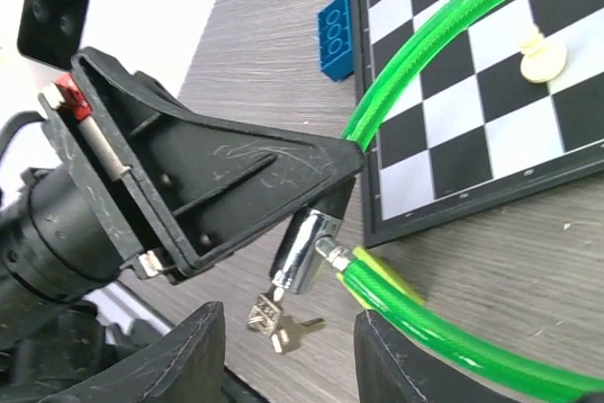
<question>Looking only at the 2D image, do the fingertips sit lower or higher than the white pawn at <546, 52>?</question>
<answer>Lower.</answer>
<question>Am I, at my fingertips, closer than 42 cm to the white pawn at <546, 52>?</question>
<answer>Yes.</answer>
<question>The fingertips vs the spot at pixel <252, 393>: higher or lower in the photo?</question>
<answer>Higher.</answer>
